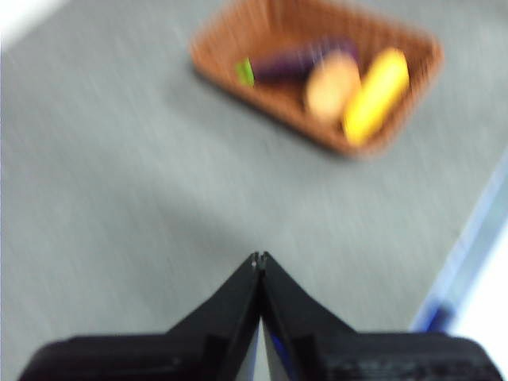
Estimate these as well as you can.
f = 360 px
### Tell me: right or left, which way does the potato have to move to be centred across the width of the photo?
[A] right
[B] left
B

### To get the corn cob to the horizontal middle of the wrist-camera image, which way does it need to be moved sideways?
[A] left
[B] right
A

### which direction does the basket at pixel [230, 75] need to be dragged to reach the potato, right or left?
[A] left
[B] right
B

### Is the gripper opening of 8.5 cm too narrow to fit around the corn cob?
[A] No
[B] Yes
A

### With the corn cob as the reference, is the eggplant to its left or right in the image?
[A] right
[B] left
B

